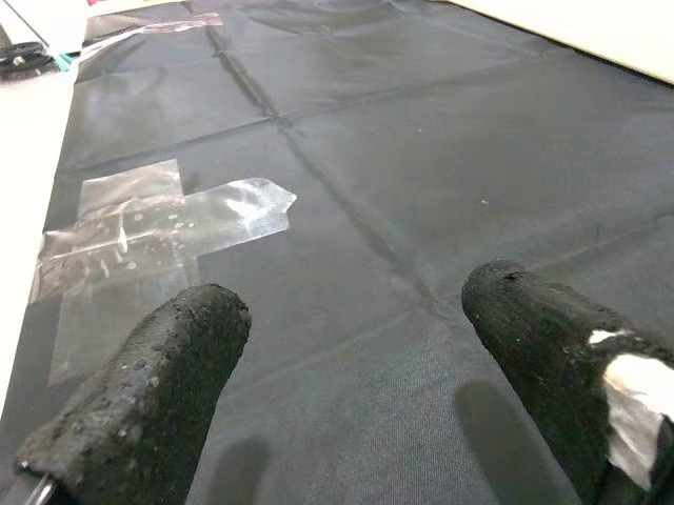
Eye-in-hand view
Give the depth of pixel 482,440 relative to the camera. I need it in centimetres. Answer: Looks like 13.1 cm.
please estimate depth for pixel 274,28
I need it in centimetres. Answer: 48.8 cm or so.
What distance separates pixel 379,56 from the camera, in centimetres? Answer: Around 40.0 cm.
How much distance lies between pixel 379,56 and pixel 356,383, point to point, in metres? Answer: Roughly 0.342 m.
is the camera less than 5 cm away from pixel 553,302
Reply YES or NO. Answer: NO
